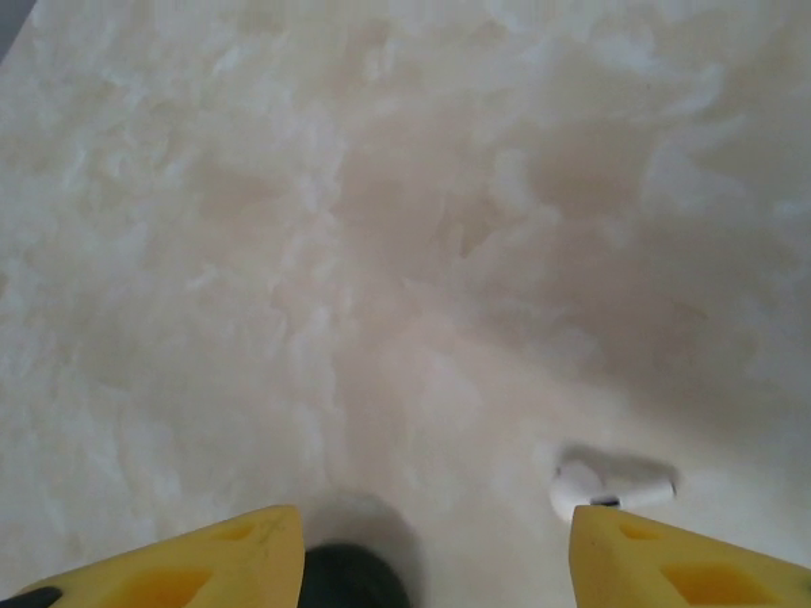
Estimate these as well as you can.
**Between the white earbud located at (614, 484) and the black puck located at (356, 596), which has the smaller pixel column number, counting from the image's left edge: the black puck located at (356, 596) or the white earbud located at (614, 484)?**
The black puck

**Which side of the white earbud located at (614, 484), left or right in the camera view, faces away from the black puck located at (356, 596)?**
Right

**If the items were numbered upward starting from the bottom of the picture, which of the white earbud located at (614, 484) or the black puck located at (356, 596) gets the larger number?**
The white earbud

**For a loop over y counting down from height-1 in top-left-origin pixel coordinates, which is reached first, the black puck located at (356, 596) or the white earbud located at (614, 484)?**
The black puck

